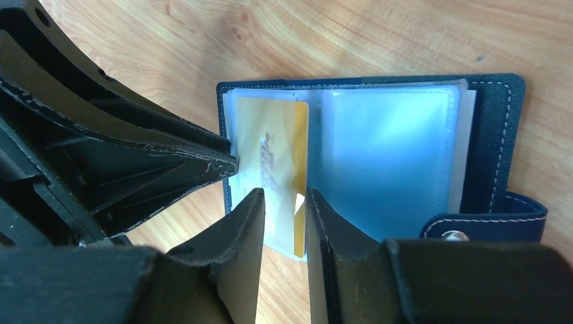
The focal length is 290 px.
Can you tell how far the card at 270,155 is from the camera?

159 millimeters.

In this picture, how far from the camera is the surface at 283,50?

158 millimeters.

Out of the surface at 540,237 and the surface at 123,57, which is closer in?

The surface at 540,237.

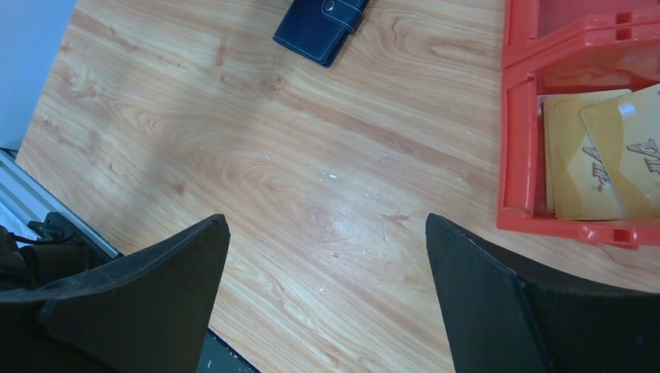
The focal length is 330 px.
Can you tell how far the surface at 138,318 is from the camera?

80 millimeters.

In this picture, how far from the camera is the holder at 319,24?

330 millimeters.

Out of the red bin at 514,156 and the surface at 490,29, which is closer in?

The red bin at 514,156.

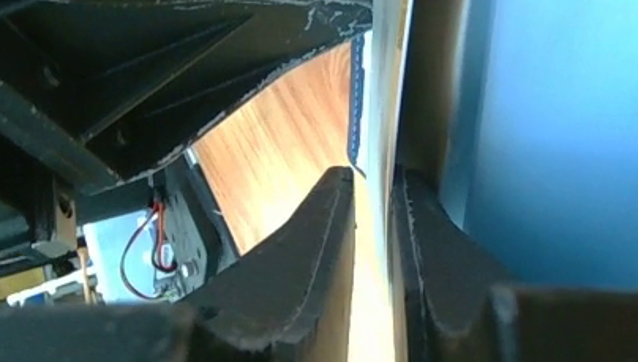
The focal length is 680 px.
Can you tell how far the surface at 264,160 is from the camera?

299 millimeters.

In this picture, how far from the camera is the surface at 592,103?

94 millimeters.

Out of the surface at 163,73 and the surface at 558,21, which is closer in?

The surface at 558,21.

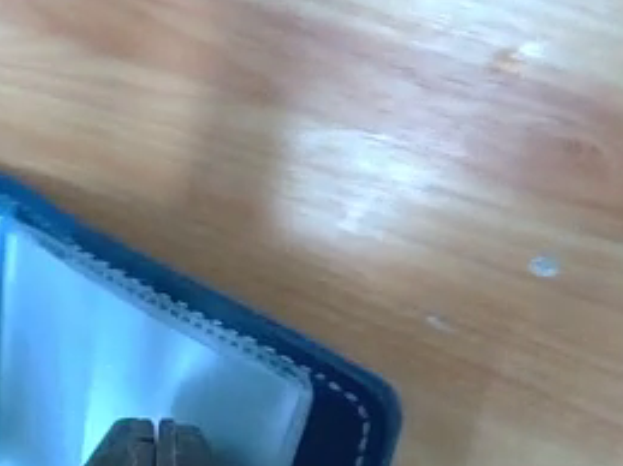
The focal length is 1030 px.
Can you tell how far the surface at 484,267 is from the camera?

141 millimeters.

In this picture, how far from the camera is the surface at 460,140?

137 millimeters.

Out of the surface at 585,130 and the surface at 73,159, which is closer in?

The surface at 585,130.

